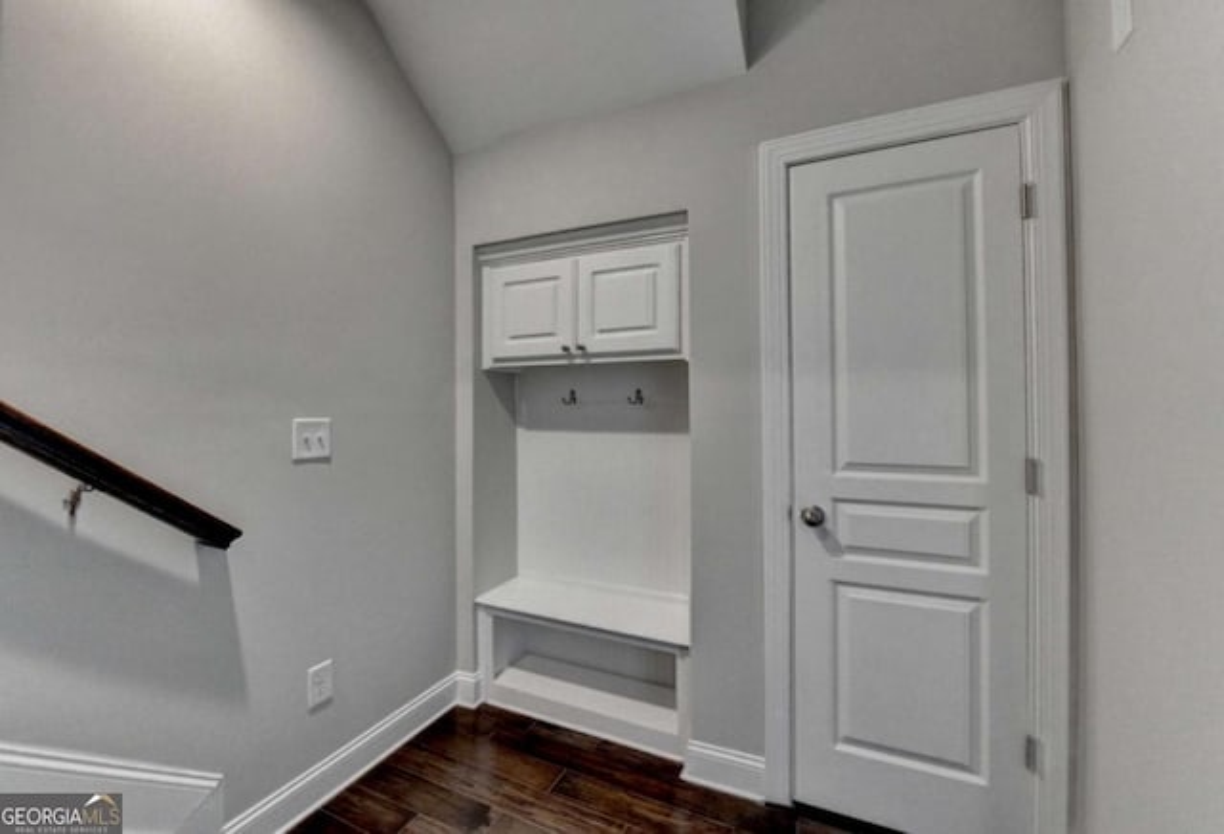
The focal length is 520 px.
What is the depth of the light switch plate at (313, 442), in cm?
162.3
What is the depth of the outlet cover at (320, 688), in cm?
164.6
